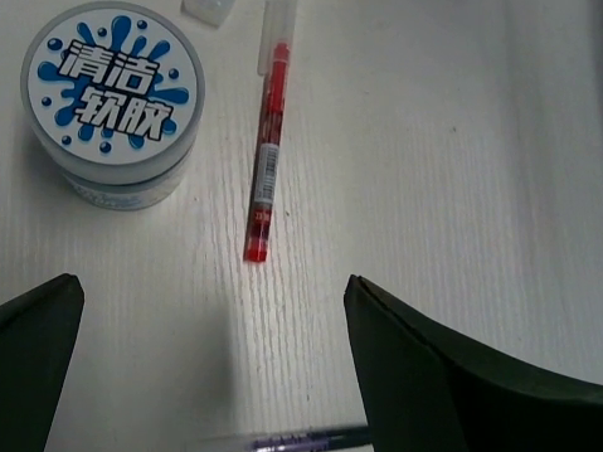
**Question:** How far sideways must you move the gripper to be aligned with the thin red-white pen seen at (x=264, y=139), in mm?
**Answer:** Maybe 21 millimetres right.

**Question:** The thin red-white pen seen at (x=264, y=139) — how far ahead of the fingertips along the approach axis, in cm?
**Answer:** The thin red-white pen seen at (x=264, y=139): 10.9 centimetres.

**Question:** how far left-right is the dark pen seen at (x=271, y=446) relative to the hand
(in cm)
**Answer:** Best guess: 2.4 centimetres right.

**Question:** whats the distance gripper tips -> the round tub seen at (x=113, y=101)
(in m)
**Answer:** I'd put it at 0.075 metres.

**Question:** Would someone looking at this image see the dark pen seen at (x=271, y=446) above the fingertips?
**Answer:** No.

